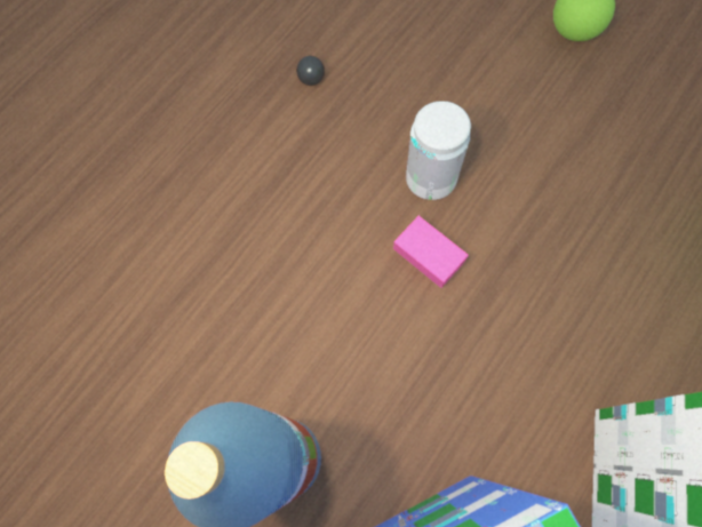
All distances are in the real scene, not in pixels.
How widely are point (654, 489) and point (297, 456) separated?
30.4cm

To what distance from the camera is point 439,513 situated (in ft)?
1.473

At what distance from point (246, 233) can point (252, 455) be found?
38.7cm

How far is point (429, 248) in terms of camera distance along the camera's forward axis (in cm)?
63.9

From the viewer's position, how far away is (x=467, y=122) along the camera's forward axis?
58.1cm

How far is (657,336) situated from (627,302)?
0.051m

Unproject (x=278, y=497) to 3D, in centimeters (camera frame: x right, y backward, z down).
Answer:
(-5.0, -36.2, 16.3)

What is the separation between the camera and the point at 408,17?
0.789 m

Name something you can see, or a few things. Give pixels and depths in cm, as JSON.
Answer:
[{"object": "block", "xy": [430, 252], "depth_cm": 63.8}, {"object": "ball", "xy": [310, 70], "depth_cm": 72.2}, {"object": "jar", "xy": [437, 149], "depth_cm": 57.5}]

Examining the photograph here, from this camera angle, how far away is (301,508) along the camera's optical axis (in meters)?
0.574

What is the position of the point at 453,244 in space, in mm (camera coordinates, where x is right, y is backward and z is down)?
(124, -640, -23)

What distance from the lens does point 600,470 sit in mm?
556

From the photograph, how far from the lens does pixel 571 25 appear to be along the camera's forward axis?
2.361ft

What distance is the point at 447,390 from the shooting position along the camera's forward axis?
0.609 meters

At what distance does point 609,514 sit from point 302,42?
0.711 m
